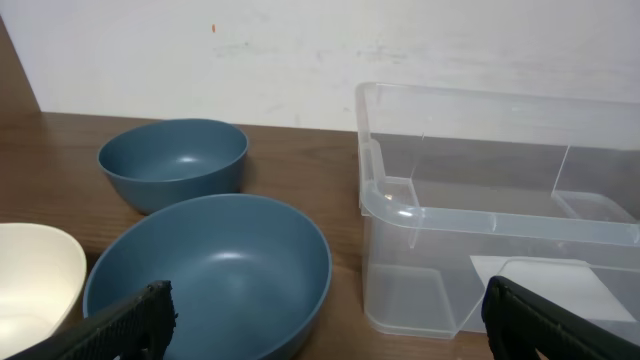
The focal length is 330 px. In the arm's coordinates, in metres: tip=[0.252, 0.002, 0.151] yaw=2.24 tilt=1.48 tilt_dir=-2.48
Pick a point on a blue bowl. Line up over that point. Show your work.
Blue bowl: pixel (172, 161)
Going straight down, the gripper lands: below the image
Gap right in the image ≈ -0.202 m
Gap up in the image ≈ 0.344 m
Image right, in the arm's axes = (cos(yaw), sin(yaw)) = (cos(2.24), sin(2.24)) = (-0.620, 0.784)
Image up, in the arm's axes = (-sin(yaw), cos(yaw)) = (-0.784, -0.620)
Move = gap right × image right + gap up × image up = -0.202 × (-0.620, 0.784) + 0.344 × (-0.784, -0.620) = (-0.144, -0.372) m
Goal = tip + move = (0.252, 0.002) + (-0.144, -0.372) = (0.108, -0.370) m
Length of the move = √((-0.144)² + (-0.372)²) = 0.399 m
Lined up already (within 0.02 m)? 0.399 ≥ 0.02, so no
